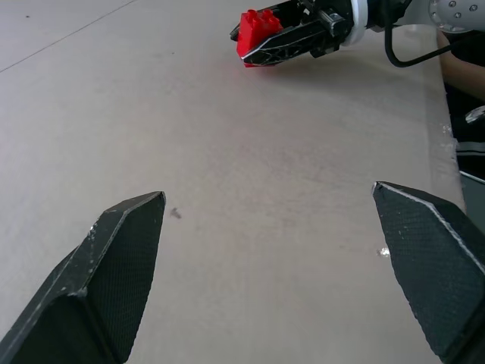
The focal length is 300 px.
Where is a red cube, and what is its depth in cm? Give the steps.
Location: (258, 34)
Opposite edges: (237, 39), (272, 14)
Span in the image = sqrt((272 - 237)^2 + (39 - 14)^2) = 43 px
Real span ≈ 3.9 cm
Depth = focal length * real span / span in the image = 300 * 3.9 / 43 = 27.2 cm
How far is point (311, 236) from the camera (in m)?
0.178
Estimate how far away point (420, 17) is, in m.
0.275
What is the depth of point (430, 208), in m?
0.071
